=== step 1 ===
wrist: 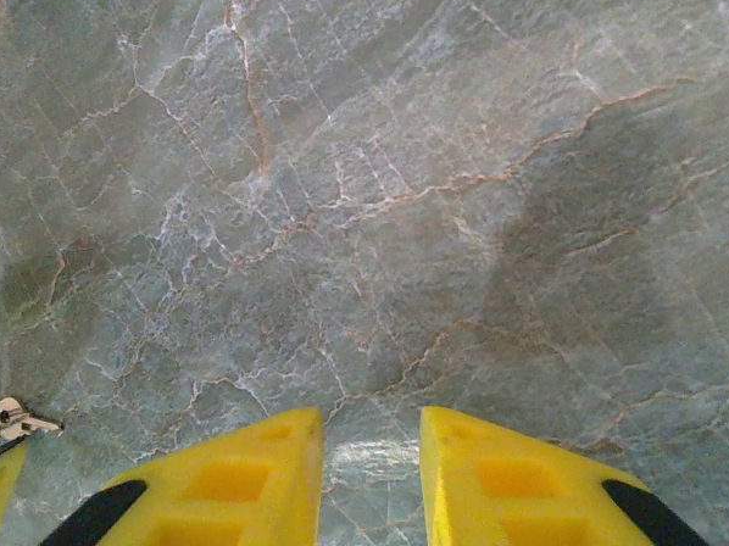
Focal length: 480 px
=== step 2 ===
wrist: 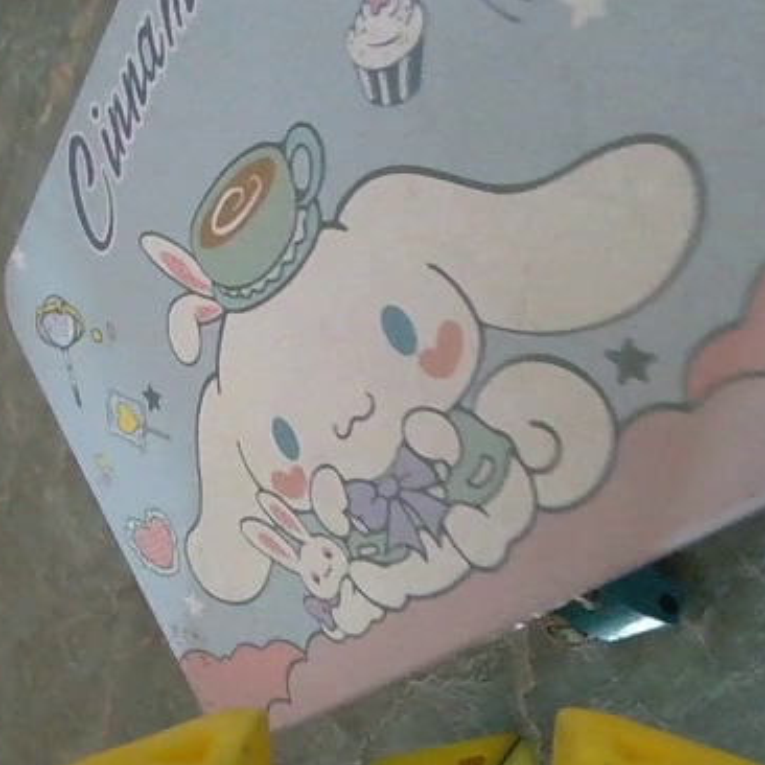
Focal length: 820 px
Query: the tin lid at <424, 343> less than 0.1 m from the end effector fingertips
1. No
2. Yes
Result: 2. Yes
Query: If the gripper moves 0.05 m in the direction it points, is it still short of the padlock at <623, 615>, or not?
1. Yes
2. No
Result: 1. Yes
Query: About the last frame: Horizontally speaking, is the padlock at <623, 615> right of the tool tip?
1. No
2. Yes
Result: 2. Yes
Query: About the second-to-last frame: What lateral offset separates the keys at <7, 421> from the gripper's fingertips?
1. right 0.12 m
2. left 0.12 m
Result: 2. left 0.12 m
